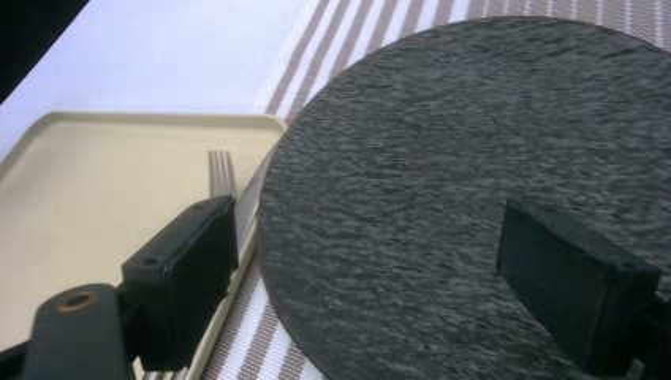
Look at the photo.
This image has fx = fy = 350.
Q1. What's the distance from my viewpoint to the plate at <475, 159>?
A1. Approx. 17.4 cm

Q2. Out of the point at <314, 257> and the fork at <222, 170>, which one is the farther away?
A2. The fork at <222, 170>

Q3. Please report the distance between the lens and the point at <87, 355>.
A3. Approx. 4.9 cm

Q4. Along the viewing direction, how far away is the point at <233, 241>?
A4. Approx. 9.4 cm

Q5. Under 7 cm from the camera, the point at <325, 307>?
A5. No

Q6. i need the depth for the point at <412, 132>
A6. Approx. 19.4 cm

